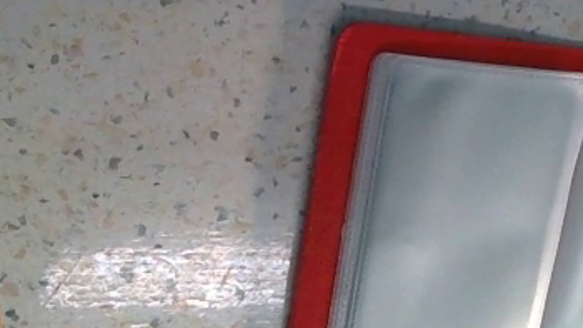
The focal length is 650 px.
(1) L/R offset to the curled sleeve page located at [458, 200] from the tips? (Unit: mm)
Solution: 37 right
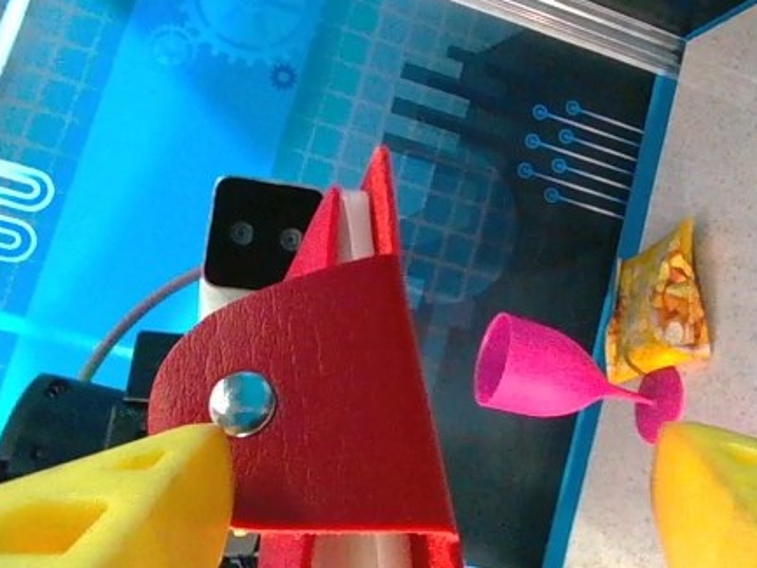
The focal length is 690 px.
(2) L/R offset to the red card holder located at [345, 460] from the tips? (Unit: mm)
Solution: 15 left
